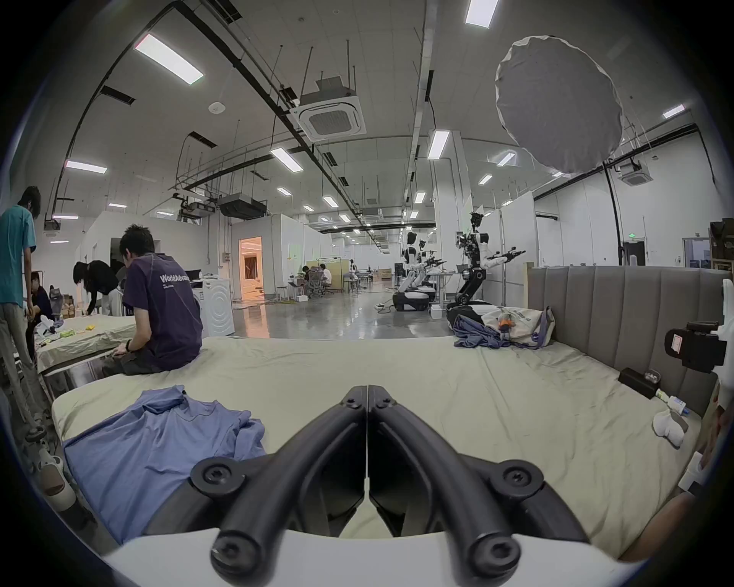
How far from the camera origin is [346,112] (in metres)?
2.52

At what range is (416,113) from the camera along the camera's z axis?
11.637 feet

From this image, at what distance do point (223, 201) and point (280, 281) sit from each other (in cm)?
336.6

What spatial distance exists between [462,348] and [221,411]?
36.14 inches

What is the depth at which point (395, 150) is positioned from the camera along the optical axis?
6.02 meters

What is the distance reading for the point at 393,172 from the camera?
274.82 inches

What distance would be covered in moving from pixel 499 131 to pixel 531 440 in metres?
7.86

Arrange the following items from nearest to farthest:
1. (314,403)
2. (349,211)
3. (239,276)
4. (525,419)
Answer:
(525,419) → (314,403) → (239,276) → (349,211)

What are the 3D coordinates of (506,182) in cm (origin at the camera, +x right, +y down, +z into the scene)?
(538.4, -435.5, 656.0)

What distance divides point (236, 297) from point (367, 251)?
4.96 metres

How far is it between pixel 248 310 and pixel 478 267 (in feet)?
18.16

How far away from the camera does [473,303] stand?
259.5cm

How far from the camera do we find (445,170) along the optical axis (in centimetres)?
564.1

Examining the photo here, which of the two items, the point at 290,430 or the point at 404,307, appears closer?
the point at 290,430

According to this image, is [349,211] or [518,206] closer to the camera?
[518,206]

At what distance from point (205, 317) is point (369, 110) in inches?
236.36

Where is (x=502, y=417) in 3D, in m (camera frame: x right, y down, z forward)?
(0.311, 0.285, 0.386)

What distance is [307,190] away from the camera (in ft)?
23.83

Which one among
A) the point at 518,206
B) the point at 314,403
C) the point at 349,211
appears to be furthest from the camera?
the point at 349,211

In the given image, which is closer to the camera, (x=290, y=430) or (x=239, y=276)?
(x=290, y=430)

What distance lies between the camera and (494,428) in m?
0.36

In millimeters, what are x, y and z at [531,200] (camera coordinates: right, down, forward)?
(2047, -1175, 2026)

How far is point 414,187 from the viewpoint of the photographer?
7068 mm
